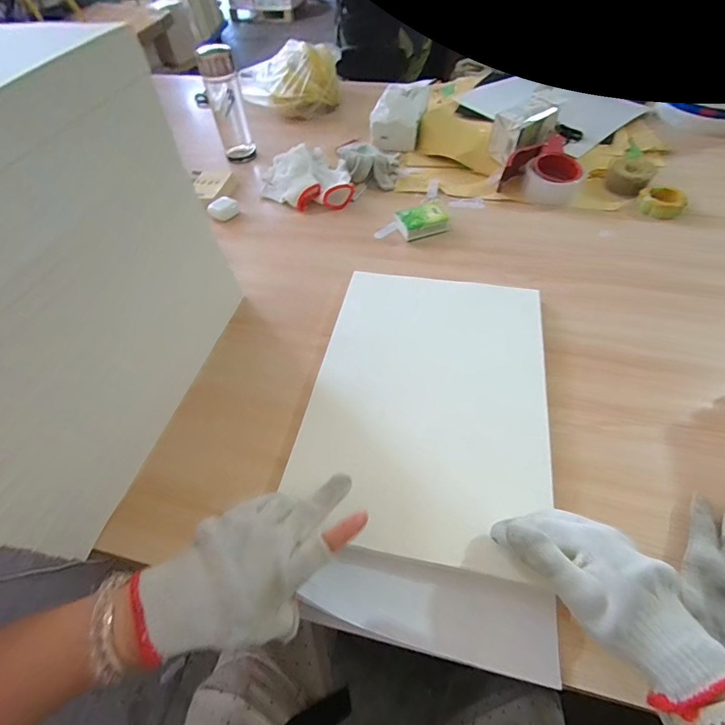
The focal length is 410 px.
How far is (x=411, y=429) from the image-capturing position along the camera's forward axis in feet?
1.530

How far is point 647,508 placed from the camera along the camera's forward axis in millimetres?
390

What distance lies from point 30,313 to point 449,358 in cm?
41.1

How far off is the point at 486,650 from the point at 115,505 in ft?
1.214

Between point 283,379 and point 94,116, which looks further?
point 283,379

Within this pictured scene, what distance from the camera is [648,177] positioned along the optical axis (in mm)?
682

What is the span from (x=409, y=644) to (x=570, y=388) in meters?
0.326

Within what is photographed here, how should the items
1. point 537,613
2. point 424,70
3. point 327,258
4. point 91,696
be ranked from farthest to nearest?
point 424,70 → point 91,696 → point 327,258 → point 537,613

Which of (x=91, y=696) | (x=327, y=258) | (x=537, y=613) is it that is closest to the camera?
(x=537, y=613)

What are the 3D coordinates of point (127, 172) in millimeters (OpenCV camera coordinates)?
(-197, -159, 339)

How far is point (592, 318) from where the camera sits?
0.536m

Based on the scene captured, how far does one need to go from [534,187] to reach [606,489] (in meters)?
0.526

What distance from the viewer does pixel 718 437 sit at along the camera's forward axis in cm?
42.7

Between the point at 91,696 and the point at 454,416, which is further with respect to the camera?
the point at 91,696

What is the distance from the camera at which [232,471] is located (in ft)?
1.417

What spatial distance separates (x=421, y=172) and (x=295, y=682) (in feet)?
2.755

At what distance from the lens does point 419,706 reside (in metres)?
0.875

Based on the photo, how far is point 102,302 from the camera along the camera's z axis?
330 mm

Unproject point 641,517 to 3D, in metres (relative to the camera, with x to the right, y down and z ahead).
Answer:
(0.265, 0.148, 0.385)

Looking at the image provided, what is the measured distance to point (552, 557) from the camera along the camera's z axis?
277 millimetres

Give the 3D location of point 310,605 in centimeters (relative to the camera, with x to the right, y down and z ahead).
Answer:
(-4.4, 20.4, 34.0)

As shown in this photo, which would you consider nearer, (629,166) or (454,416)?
(454,416)

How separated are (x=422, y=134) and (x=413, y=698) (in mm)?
1202
